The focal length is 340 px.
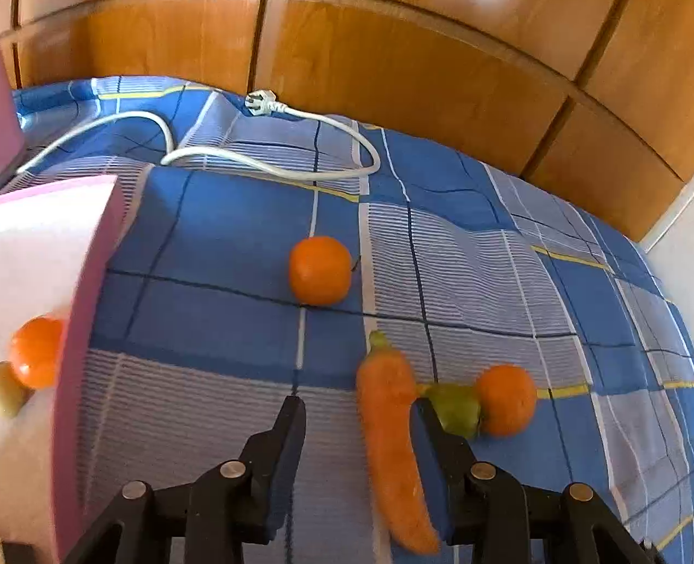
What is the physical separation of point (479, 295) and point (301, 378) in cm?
14.4

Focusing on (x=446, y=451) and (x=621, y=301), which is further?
(x=621, y=301)

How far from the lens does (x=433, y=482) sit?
0.08m

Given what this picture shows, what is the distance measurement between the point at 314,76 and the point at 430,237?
0.782 feet

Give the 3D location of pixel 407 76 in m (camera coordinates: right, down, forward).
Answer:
(0.067, -0.240, 0.333)

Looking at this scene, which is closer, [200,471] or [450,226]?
[200,471]

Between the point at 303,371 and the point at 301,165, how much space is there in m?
0.17

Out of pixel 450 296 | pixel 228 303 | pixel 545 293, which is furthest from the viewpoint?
pixel 545 293

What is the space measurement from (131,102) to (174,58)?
0.07m

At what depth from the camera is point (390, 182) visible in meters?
0.29

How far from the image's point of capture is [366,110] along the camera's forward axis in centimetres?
36.8

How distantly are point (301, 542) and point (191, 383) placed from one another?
0.09m

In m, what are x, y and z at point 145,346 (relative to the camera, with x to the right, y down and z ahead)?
(-0.103, 0.030, 0.147)

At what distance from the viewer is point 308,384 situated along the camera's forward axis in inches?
6.28

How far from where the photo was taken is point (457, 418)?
0.455 feet

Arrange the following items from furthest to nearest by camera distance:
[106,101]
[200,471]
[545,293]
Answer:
1. [106,101]
2. [545,293]
3. [200,471]

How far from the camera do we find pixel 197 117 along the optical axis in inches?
11.40

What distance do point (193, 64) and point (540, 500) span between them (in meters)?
0.45

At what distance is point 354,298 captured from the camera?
0.667 feet

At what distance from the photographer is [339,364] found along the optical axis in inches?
6.73

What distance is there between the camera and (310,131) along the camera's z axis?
12.03 inches

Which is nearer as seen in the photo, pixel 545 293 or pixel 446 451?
pixel 446 451

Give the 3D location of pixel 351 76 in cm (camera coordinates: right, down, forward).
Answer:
(0.4, -23.6, 33.4)
